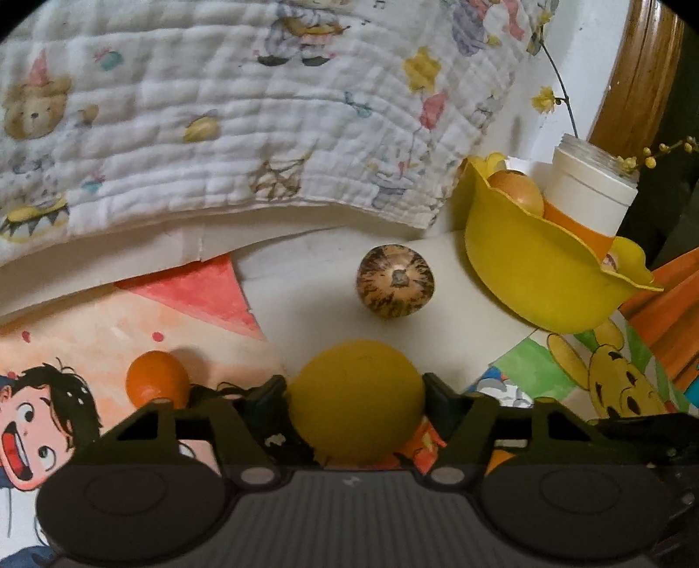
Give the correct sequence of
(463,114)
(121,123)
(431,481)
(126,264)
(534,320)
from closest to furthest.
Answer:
(431,481) → (121,123) → (126,264) → (463,114) → (534,320)

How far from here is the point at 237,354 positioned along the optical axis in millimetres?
175

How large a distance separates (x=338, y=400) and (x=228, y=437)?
0.188 feet

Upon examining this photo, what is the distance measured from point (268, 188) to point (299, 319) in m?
0.087

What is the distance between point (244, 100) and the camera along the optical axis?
11.8cm

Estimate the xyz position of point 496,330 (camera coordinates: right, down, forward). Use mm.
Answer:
(117, 23, 249)

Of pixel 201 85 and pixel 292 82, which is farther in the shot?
pixel 292 82

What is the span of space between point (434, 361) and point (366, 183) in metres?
0.124

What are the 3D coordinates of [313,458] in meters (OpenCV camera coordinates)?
(-0.019, 0.075, 0.142)

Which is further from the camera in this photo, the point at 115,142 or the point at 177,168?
the point at 177,168

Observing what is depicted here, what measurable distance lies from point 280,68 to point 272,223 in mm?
99

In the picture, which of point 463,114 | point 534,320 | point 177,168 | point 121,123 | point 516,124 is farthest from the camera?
point 516,124

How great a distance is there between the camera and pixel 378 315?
0.227 m

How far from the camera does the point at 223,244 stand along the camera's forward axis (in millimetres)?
180

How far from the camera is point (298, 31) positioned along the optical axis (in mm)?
106

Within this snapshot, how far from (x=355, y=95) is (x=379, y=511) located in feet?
0.574

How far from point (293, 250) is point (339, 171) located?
7.7cm

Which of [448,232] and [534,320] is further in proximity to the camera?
[448,232]

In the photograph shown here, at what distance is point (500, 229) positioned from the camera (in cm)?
22.6

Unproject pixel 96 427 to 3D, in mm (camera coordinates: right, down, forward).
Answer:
(-130, 63, 116)

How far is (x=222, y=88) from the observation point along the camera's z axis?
10.8cm

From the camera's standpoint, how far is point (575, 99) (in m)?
0.275

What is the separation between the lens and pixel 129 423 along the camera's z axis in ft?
0.247
